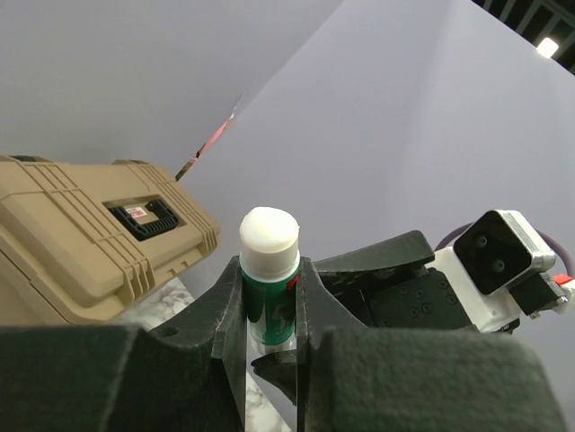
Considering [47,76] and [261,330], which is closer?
[261,330]

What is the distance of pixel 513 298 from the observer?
215 millimetres

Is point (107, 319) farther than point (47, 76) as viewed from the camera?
No

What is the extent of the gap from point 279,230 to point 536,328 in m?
0.80

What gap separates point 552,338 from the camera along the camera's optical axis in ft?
2.25

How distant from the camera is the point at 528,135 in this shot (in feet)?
2.30

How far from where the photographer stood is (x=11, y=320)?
1.296 ft

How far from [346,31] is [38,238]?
768mm

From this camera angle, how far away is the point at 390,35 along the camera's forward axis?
2.616 feet

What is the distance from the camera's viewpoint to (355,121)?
820 millimetres

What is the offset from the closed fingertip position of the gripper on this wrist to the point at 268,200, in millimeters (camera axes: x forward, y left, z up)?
(738, 50, 69)

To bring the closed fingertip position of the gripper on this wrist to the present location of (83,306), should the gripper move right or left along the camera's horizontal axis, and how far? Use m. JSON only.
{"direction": "left", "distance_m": 0.220}

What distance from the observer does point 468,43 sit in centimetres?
74.0

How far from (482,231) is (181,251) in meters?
0.49

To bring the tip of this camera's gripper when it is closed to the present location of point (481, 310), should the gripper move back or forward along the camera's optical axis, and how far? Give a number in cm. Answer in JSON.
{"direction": "forward", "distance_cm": 6.8}

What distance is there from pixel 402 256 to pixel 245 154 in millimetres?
746

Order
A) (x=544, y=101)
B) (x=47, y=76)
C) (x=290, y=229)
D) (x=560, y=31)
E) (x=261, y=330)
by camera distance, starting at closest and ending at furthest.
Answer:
(x=290, y=229)
(x=261, y=330)
(x=47, y=76)
(x=544, y=101)
(x=560, y=31)

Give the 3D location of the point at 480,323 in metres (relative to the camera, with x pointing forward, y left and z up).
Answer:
(0.213, -0.116, -0.063)

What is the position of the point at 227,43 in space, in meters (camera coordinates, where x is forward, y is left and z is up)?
(0.725, 0.130, 0.365)

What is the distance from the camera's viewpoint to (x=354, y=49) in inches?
32.47

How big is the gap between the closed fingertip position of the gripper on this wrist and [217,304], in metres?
0.06

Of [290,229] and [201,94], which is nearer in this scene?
[290,229]

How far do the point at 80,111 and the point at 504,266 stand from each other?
68.1 centimetres

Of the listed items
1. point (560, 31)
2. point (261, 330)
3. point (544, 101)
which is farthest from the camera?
point (560, 31)

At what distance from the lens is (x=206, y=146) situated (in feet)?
3.13

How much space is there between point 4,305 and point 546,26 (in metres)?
3.04

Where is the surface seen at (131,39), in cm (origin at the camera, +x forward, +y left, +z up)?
(57.6, 26.3, 29.9)
